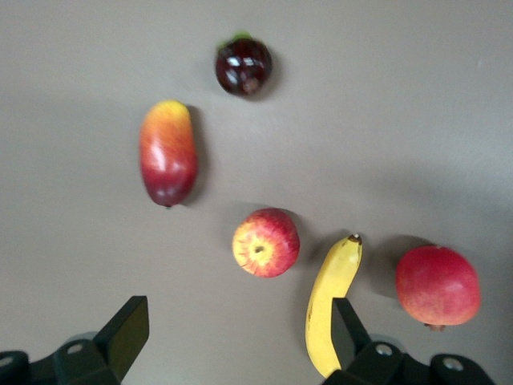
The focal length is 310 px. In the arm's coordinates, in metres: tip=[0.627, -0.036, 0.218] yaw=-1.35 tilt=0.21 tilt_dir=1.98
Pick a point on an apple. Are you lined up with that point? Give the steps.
Apple: pixel (266, 238)
Going straight down, the gripper lands at: (280, 238)
Gap right in the picture ≈ -0.015 m
Gap up in the picture ≈ -0.001 m
Picture right, in the arm's axes = (cos(yaw), sin(yaw)) = (cos(-1.35), sin(-1.35)) = (0.219, -0.976)
Picture up, in the arm's axes = (-sin(yaw), cos(yaw)) = (0.976, 0.219)
Move = gap right * picture right + gap up * picture up = -0.015 * (0.219, -0.976) + (-0.001) * (0.976, 0.219) = (-0.004, 0.014) m
Goal = tip + move = (0.627, -0.036) + (-0.004, 0.014) = (0.623, -0.022) m
Distance to move = sqrt((-0.004)^2 + 0.014^2) = 0.015 m
Lined up (within 0.02 m)? 0.015 < 0.02, so yes
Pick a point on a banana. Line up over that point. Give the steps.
Banana: pixel (339, 268)
Going straight down, the gripper lands at: (280, 238)
Gap right in the picture ≈ 0.060 m
Gap up in the picture ≈ -0.039 m
Picture right, in the arm's axes = (cos(yaw), sin(yaw)) = (cos(-1.35), sin(-1.35)) = (0.219, -0.976)
Picture up, in the arm's axes = (-sin(yaw), cos(yaw)) = (0.976, 0.219)
Move = gap right * picture right + gap up * picture up = 0.060 * (0.219, -0.976) + (-0.039) * (0.976, 0.219) = (-0.025, -0.067) m
Goal = tip + move = (0.627, -0.036) + (-0.025, -0.067) = (0.602, -0.103) m
Distance to move = sqrt((-0.025)^2 + (-0.067)^2) = 0.072 m
Lined up already (within 0.02 m)? 0.072 >= 0.02, so no
